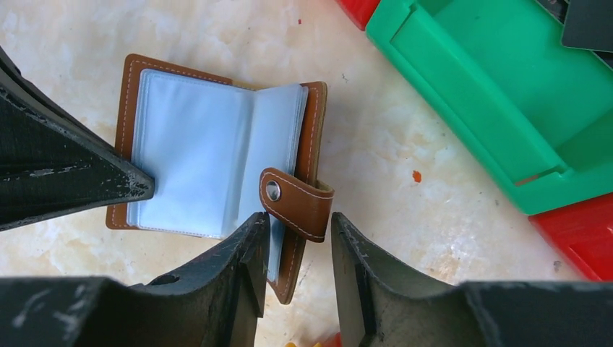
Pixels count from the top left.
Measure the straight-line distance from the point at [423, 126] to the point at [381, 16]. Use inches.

2.6 in.

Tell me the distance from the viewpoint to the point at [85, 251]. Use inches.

9.3 in.

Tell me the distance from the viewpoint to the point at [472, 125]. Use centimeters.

14.3 cm.

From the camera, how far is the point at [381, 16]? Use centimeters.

14.8 cm.

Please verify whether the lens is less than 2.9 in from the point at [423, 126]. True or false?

False.

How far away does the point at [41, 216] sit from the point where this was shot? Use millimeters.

149 mm.

